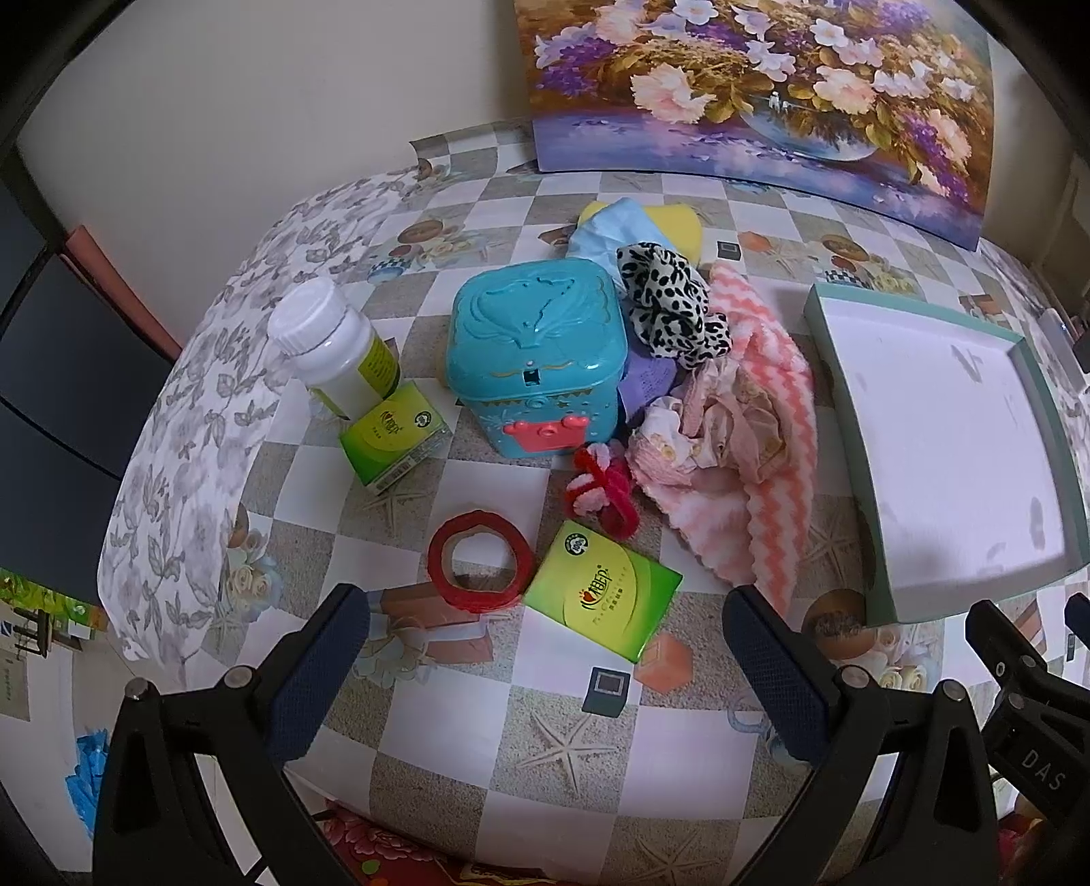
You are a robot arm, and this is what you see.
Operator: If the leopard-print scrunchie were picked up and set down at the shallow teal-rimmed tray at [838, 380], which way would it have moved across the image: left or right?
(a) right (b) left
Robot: (a)
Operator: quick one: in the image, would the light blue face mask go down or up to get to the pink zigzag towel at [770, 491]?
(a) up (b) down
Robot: (b)
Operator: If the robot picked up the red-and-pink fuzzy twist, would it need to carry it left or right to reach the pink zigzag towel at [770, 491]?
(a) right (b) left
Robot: (a)
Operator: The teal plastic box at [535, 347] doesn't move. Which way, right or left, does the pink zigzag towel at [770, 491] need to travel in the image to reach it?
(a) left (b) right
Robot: (a)
